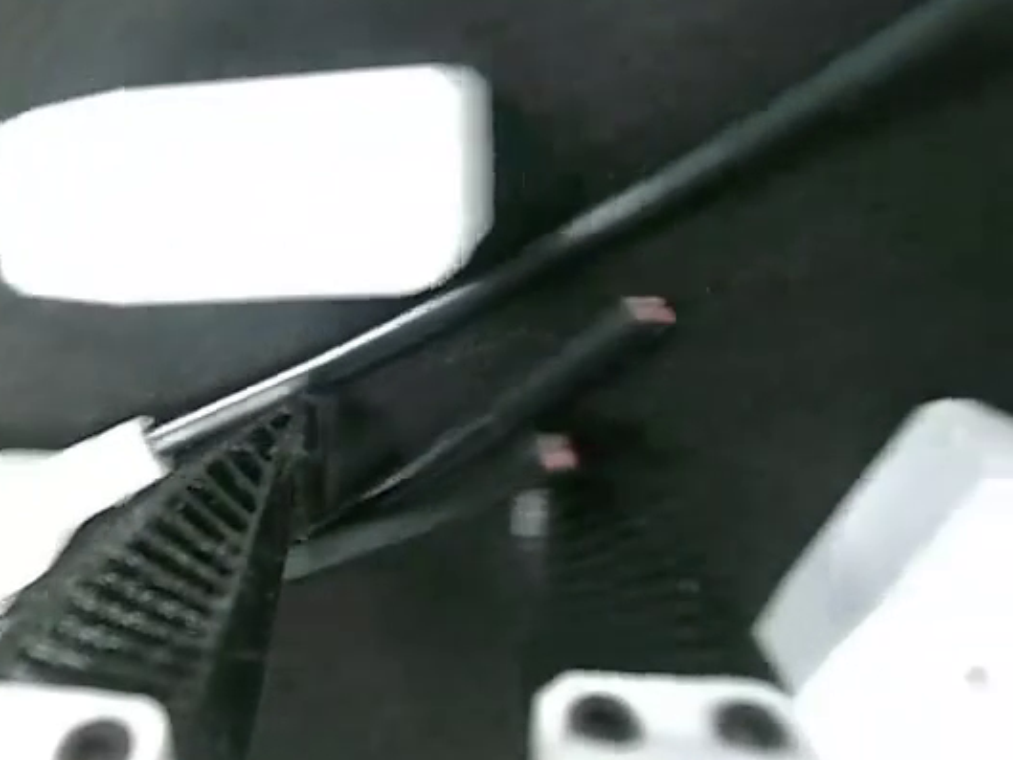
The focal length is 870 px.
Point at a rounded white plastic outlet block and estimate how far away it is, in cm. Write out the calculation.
Pixel: (343, 182)
Endpoints: (228, 81), (235, 299)
Size in the image = √((235 - 228)² + (299 - 81)²) = 218 px
Physical size ≈ 2.2 cm
Depth = focal length × physical size / size in the image = 870 × 2.2 / 218 = 8.8 cm
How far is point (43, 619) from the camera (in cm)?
8.9
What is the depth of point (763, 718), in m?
0.075
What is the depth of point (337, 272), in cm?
8.4
